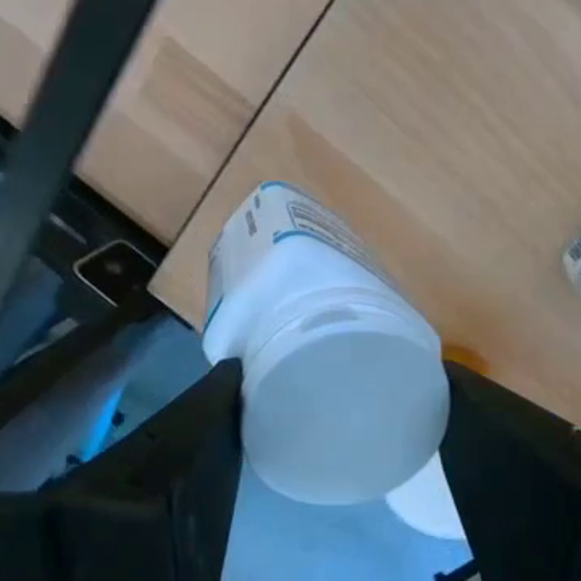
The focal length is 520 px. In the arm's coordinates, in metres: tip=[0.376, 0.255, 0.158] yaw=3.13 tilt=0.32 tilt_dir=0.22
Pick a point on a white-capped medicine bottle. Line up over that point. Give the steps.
White-capped medicine bottle: pixel (338, 388)
Going straight down, the gripper lands at: (349, 378)
Offset right in the picture ≈ 0.002 m
Offset up in the picture ≈ 0.011 m
Picture right, in the arm's axes = (cos(yaw), sin(yaw)) = (cos(3.13), sin(3.13)) = (-1.000, 0.012)
Picture up, in the arm's axes = (-sin(yaw), cos(yaw)) = (-0.012, -1.000)
Move = offset right × picture right + offset up × picture up = 0.002 × (-1.000, 0.012) + 0.011 × (-0.012, -1.000) = (-0.002, -0.011) m
New position = tip + move = (0.376, 0.255) + (-0.002, -0.011) = (0.374, 0.244) m
Distance to move = √((-0.002)² + (-0.011)²) = 0.011 m
Lined up to begin with (within 0.02 m)? 0.011 < 0.02, so yes
